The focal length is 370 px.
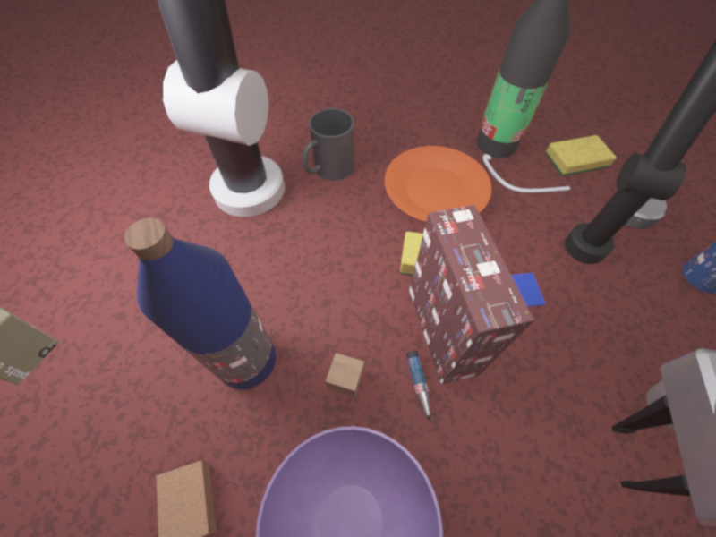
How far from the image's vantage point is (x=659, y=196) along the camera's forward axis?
1.645 feet

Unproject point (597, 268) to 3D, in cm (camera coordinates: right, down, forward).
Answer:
(41.0, 0.1, 63.6)

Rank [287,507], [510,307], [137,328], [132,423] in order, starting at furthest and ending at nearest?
[137,328] → [132,423] → [287,507] → [510,307]

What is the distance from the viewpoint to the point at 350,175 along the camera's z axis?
75.1 centimetres

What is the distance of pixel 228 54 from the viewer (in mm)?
497

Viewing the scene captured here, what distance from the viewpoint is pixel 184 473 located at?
451 millimetres

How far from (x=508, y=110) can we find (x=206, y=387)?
696mm

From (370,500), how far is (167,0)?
64.2cm

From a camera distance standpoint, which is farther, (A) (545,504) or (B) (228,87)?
(B) (228,87)

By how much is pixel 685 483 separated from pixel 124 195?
0.886 metres

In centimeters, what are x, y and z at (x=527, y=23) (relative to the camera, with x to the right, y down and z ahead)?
(26.6, -38.5, 58.4)

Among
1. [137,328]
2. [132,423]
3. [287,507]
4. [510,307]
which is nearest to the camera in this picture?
[510,307]

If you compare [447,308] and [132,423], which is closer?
[447,308]

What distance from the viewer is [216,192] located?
68.0 centimetres

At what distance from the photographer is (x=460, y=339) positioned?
42.0cm

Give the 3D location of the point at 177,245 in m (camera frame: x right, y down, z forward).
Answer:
(-0.150, -0.019, 0.309)

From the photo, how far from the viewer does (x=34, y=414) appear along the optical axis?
1.679 ft

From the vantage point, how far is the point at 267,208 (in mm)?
692

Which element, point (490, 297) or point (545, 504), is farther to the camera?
point (545, 504)

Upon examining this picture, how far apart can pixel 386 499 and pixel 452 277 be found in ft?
0.934

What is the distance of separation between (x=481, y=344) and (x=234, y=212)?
494 mm

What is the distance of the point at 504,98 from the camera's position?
26.67 inches

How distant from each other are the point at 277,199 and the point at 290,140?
183 millimetres
